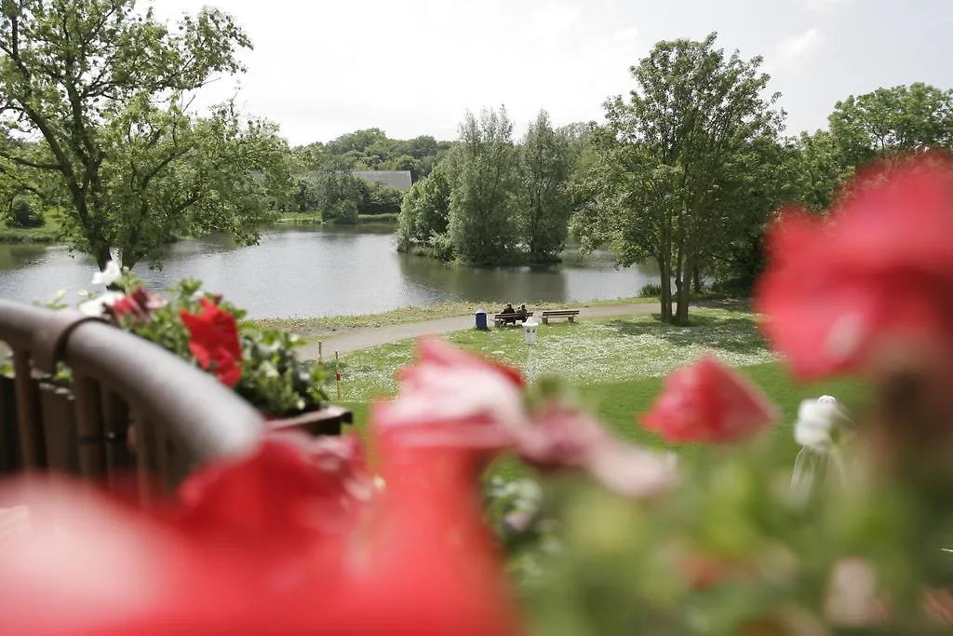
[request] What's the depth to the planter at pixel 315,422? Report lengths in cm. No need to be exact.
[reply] 301
